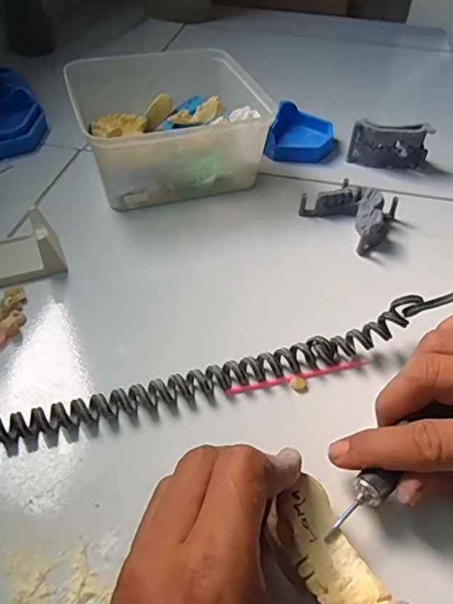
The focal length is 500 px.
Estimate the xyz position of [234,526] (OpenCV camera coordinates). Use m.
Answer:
(0.003, 0.080, 0.180)

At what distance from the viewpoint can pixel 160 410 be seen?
0.295 m

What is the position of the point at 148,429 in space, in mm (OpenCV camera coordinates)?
(-44, 73, 287)

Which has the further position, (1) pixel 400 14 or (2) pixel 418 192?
(1) pixel 400 14

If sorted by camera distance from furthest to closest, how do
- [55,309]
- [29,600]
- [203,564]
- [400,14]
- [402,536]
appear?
[400,14] > [55,309] > [402,536] > [29,600] > [203,564]

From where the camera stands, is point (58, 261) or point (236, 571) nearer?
point (236, 571)

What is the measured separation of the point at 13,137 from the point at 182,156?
0.583ft

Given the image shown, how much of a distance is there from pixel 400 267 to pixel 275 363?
0.477 ft

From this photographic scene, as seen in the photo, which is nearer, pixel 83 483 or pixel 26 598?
pixel 26 598

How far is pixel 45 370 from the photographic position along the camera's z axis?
12.23 inches

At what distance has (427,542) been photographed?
25.0cm

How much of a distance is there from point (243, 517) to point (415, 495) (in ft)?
0.315

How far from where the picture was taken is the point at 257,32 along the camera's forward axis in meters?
0.787

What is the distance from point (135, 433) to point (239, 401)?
0.063 metres

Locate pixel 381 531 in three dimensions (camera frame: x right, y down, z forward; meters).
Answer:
(0.076, 0.113, 0.252)

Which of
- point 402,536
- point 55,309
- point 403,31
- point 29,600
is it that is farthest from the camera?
point 403,31

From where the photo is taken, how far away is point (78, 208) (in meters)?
0.431

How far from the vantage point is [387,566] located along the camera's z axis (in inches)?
9.53

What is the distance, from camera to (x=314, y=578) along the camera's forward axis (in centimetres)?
21.9

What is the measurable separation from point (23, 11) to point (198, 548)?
66.7cm

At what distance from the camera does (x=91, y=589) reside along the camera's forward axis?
22.9cm

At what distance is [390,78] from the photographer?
0.748 m

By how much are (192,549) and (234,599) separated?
2.1 centimetres
